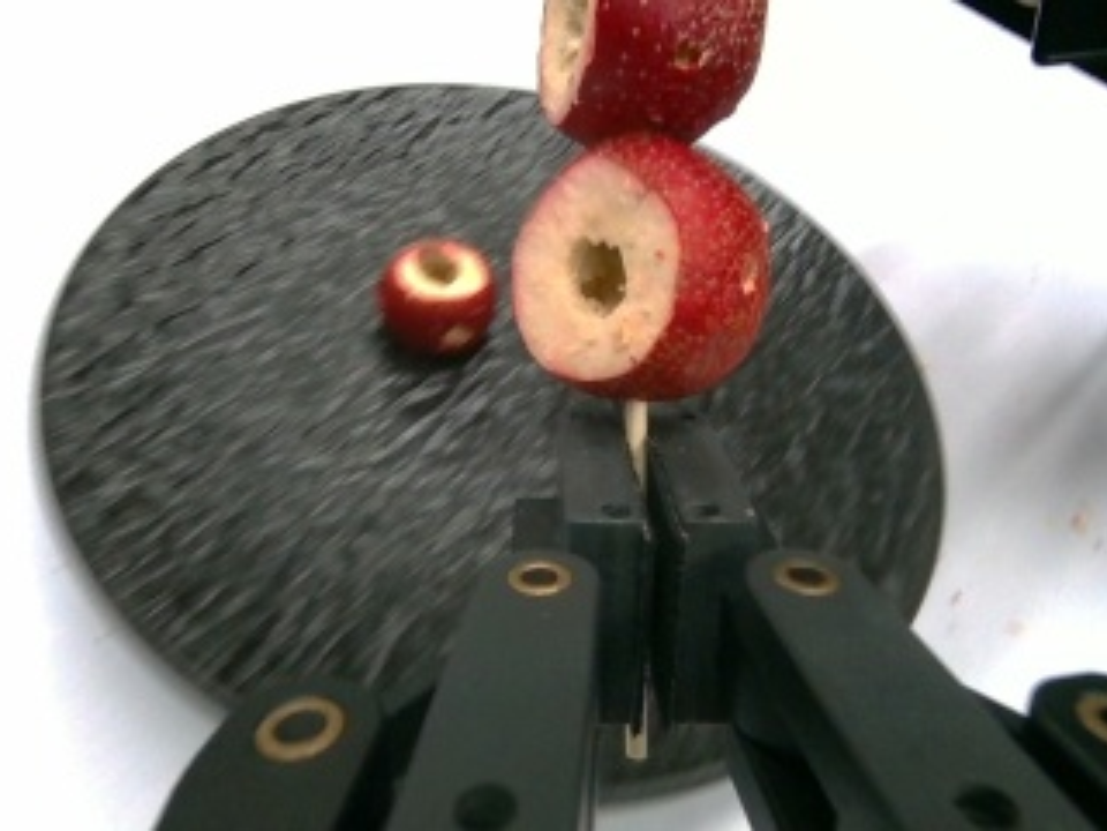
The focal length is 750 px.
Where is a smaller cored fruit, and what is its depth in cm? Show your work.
Pixel: (437, 285)
Endpoints: (378, 297), (492, 297)
Apparent span = 492 − 378 = 114 px
Actual span ≈ 2.7 cm
Depth = focal length × actual span ÷ apparent span = 750 × 2.7 ÷ 114 = 17.8 cm
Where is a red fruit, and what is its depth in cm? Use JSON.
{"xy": [641, 282], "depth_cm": 7.7}
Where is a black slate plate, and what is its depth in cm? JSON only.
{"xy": [295, 469], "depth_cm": 15.7}
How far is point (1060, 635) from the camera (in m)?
0.183
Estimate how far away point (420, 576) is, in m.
0.148
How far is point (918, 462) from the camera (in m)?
0.179
